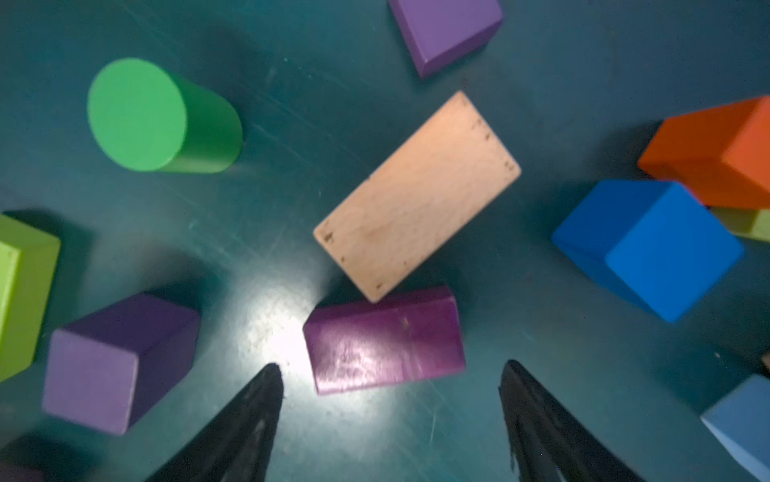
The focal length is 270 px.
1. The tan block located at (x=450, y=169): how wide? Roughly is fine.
~3 cm
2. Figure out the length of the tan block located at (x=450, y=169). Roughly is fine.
~6 cm
